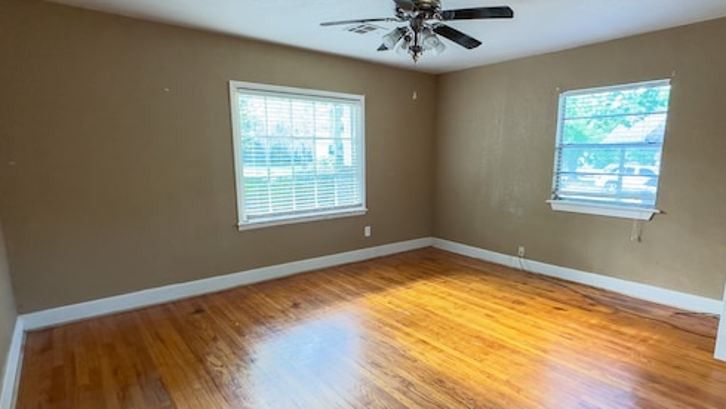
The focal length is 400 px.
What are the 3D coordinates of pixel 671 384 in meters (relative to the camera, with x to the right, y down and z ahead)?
(1.89, 1.10, 2.27)

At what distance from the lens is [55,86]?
3.18 meters

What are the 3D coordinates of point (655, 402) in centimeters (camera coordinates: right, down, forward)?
(166, 112, 211)

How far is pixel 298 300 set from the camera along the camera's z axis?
3.79 meters

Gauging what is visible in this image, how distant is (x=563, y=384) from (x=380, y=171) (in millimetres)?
3434

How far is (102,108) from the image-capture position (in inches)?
133

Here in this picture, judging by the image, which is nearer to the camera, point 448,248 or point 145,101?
point 145,101

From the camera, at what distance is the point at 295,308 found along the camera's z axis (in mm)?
3570

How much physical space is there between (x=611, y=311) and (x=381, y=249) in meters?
2.81

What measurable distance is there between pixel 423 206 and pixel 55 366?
4.36 meters

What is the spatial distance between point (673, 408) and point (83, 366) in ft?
11.8

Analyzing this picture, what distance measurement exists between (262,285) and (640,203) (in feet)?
12.7

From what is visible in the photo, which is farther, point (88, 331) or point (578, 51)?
point (578, 51)

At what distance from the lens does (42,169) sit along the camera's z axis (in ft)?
10.4

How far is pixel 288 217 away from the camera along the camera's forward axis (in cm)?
448

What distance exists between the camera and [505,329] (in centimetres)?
305

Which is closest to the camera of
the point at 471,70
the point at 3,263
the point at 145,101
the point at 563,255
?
the point at 3,263

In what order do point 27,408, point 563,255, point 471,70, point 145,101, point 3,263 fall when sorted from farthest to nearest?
point 471,70 → point 563,255 → point 145,101 → point 3,263 → point 27,408

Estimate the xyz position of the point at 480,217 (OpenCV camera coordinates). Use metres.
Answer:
(1.58, 0.17, 5.18)

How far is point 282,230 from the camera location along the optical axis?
176 inches

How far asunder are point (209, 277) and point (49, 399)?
1.76 meters

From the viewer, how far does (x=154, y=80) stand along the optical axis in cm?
358

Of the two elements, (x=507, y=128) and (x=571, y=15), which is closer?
(x=571, y=15)
